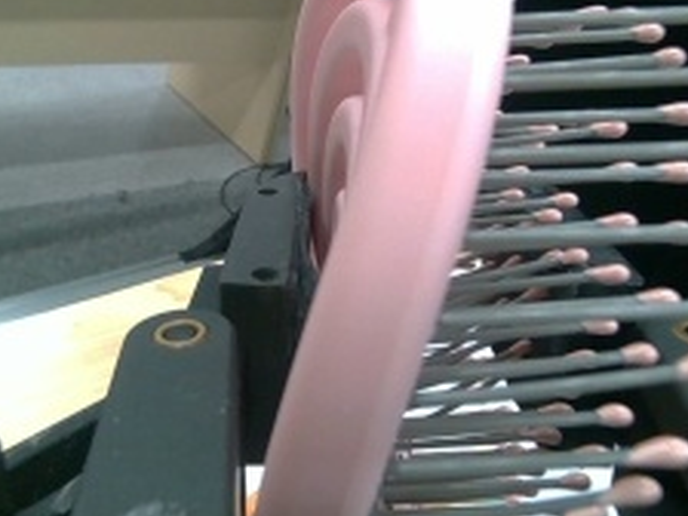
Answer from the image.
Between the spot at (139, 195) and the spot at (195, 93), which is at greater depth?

The spot at (195, 93) is the farther one.

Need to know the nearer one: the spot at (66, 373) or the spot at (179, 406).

The spot at (179, 406) is nearer.

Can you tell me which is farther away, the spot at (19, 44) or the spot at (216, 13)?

The spot at (216, 13) is more distant.

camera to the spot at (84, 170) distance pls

Somewhere near 5.5 feet.

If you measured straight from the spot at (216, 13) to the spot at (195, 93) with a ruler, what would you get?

It comes to 1.7 feet.

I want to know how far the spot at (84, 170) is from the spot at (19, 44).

Around 1.4 feet, point to point.

